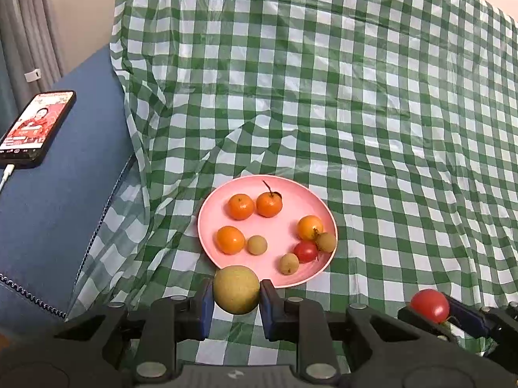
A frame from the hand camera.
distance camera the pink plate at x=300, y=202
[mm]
446 millimeters
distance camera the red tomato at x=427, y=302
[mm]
162 millimeters
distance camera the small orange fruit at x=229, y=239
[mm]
376 millimeters
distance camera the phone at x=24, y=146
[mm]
269 millimeters
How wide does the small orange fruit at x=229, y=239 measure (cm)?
3.9 centimeters
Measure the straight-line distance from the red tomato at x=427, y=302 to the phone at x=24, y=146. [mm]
427 millimeters
